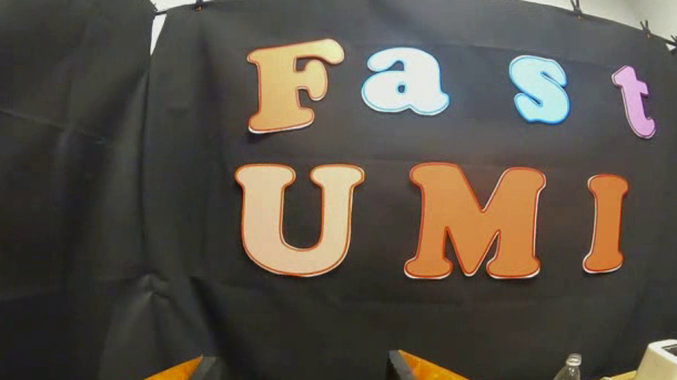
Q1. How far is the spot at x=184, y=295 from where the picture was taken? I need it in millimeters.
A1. 850 mm

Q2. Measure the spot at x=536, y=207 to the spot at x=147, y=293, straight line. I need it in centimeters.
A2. 102.7 cm

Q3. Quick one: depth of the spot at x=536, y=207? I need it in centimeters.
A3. 81.8 cm

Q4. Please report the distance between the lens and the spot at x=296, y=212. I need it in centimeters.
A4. 87.0 cm

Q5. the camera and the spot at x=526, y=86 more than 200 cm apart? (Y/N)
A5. N

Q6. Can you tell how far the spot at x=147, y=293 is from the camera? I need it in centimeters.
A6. 76.8 cm

